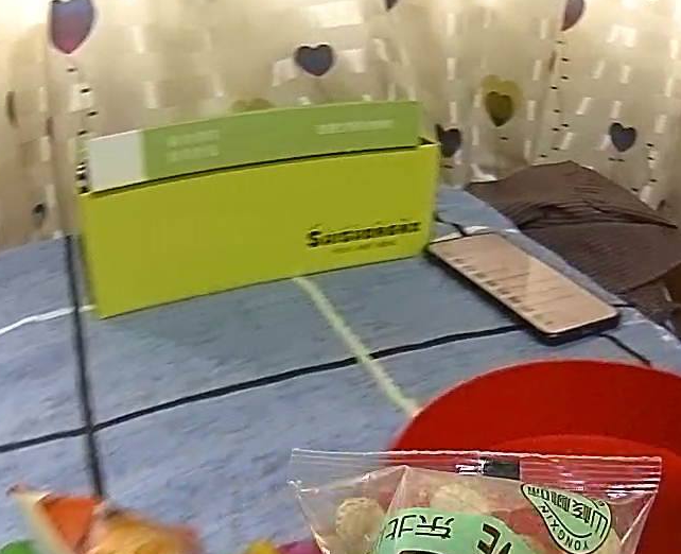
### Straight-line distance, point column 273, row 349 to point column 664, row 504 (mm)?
247 mm

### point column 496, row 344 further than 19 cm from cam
yes

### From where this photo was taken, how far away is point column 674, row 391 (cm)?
28.9 cm

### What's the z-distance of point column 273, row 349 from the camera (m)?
0.406 m

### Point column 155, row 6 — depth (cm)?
64.0 cm

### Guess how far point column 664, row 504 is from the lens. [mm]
275 mm

